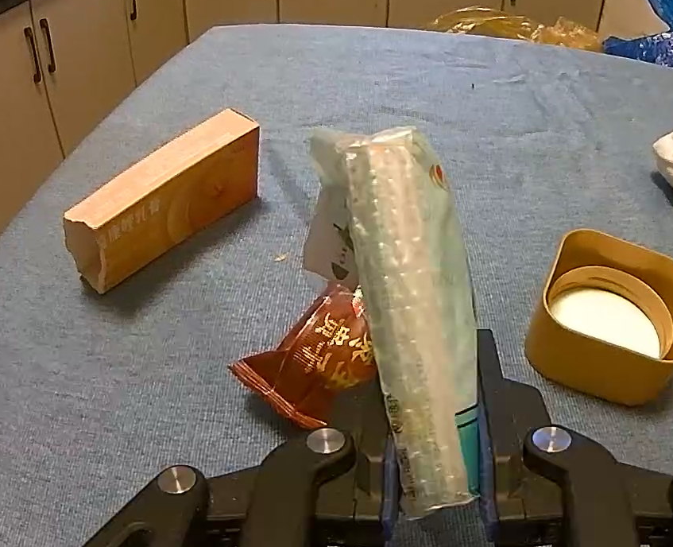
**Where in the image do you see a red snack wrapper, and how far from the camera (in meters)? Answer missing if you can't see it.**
(306,362), 0.150 m

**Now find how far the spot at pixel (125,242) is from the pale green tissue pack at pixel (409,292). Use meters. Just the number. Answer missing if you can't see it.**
0.155

